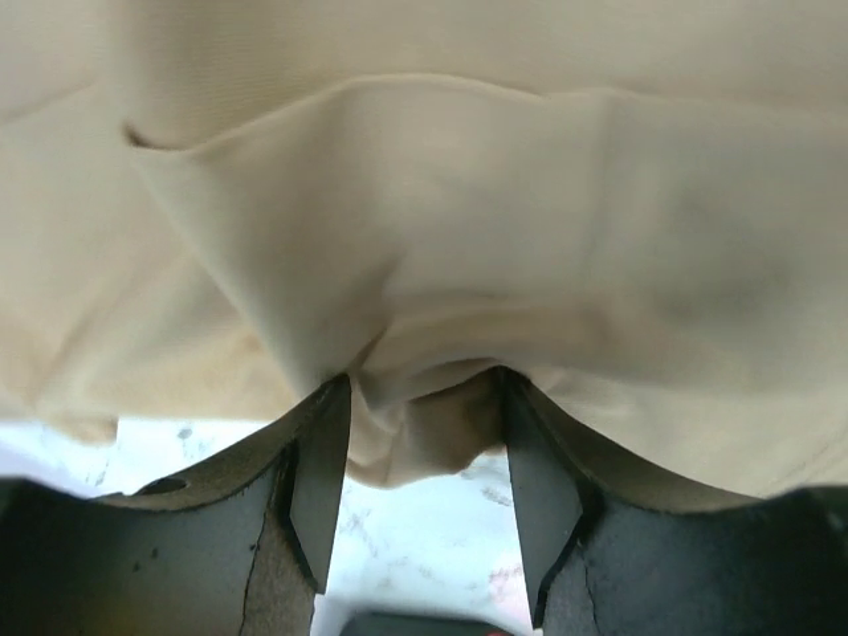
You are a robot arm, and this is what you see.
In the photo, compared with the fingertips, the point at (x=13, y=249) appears higher.
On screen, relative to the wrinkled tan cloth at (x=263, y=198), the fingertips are lower.
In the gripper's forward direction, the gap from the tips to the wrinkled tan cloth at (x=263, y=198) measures 2.1 cm.
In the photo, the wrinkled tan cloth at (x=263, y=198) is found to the left of the gripper.
